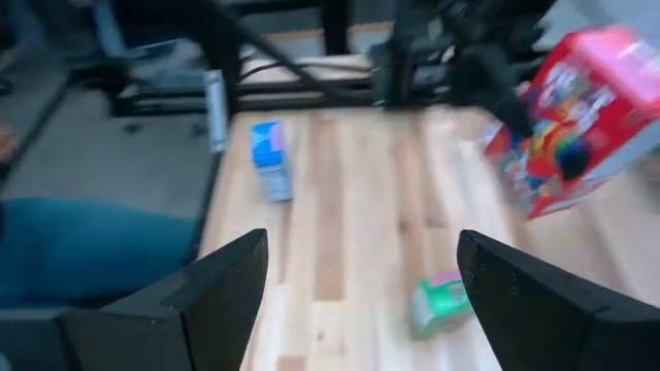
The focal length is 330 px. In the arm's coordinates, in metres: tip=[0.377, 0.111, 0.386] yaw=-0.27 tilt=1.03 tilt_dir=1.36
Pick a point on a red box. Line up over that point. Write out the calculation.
Red box: pixel (592, 94)
Going straight down, the gripper lands: below the image
Gap right in the image ≈ 0.138 m
Gap up in the image ≈ 0.111 m
Image right, in the arm's axes = (cos(yaw), sin(yaw)) = (cos(-0.27), sin(-0.27)) = (0.964, -0.267)
Image up, in the arm's axes = (-sin(yaw), cos(yaw)) = (0.267, 0.964)
Move = gap right × image right + gap up × image up = 0.138 × (0.964, -0.267) + 0.111 × (0.267, 0.964) = (0.163, 0.070) m
Goal = tip + move = (0.377, 0.111) + (0.163, 0.070) = (0.540, 0.181) m
Length of the move = √(0.163² + 0.070²) = 0.177 m
Lined up already (within 0.02 m)? 0.177 ≥ 0.02, so no
